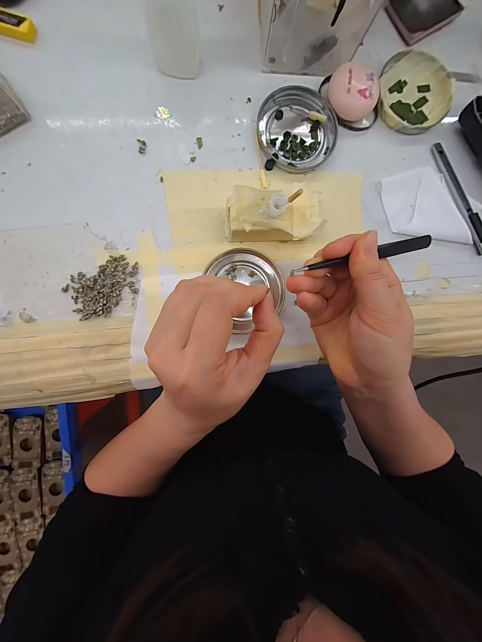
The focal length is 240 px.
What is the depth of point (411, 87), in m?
0.242
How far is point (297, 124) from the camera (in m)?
0.234
